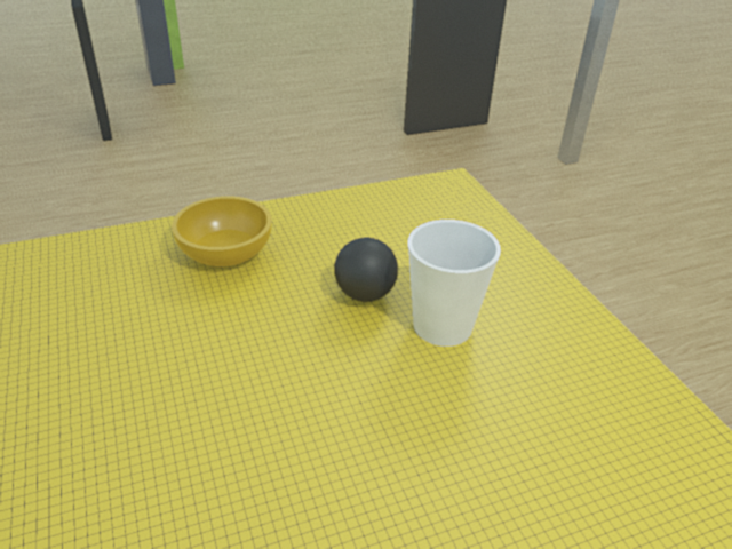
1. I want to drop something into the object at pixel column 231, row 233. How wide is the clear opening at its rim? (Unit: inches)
3.9
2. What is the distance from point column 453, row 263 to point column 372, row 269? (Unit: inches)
3.2
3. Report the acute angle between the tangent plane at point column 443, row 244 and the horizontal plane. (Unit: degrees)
83
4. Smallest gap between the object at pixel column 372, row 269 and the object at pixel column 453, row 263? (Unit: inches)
0.9
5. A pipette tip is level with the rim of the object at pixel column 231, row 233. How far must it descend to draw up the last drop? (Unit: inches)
1.3
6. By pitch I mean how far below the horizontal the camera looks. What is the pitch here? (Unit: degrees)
38
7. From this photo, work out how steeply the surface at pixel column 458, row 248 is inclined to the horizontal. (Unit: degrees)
83
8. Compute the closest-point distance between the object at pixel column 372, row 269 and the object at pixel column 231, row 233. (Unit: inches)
3.4
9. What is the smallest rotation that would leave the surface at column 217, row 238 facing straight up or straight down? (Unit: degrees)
0
